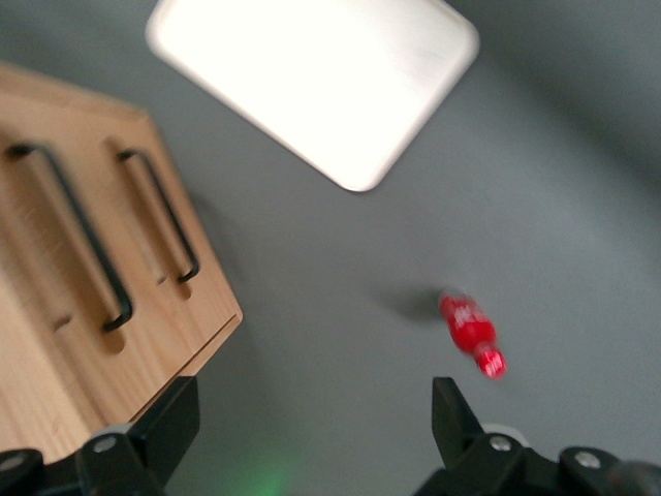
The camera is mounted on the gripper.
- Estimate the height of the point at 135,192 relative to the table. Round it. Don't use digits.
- twelve centimetres
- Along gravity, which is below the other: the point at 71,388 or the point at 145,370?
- the point at 145,370
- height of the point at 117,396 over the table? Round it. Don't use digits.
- thirty centimetres
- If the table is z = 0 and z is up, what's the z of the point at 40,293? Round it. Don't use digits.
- thirty-one centimetres
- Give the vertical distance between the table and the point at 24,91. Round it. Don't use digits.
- twenty-one centimetres
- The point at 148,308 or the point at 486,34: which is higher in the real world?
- the point at 148,308
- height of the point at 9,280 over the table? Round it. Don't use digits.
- thirty-three centimetres
